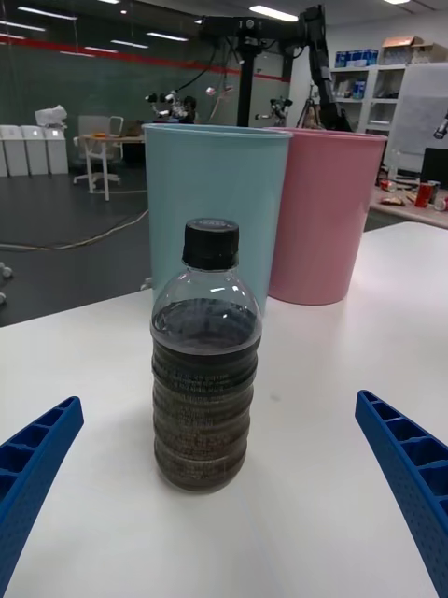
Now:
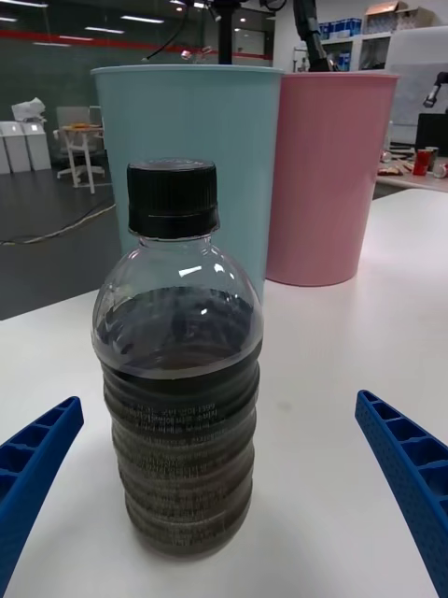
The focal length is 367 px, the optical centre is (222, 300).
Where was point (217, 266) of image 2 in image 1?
[234, 287]
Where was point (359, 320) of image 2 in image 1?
[343, 335]
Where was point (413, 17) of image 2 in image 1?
[427, 52]
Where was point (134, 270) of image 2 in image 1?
[183, 287]
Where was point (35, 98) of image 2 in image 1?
[58, 105]
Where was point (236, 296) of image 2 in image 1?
[245, 308]
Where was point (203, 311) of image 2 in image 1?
[225, 316]
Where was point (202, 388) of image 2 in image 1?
[220, 363]
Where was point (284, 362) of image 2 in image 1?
[277, 363]
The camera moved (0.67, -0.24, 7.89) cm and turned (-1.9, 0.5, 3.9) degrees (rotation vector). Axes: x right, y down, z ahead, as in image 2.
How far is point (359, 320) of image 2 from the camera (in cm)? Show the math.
Same point in image 1: (343, 335)
Lens distortion: small
Corrected for the turn = (343, 335) rotated by (1.9, -0.5, -3.9) degrees = (341, 315)
Parallax in x = 341 - 359 = -18 px
Pixels from centre = 341 - 222 = 119 px
Depth = (focal length * move right - pixels from centre * move ahead) / parallax = (367 * 0.67 - 119 * 7.89) / (-18) = (245.89 - 938.91) / (-18) = -693.02 / (-18) = 38.5 cm
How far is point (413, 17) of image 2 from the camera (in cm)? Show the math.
Same point in image 1: (427, 52)
Lens distortion: small
Corrected for the turn = (427, 52) rotated by (1.9, -0.5, -3.9) degrees = (410, 21)
Parallax in y = 21 - 17 = 4 px, too small to triangulate
Estimated depth ≈ 557.9 cm
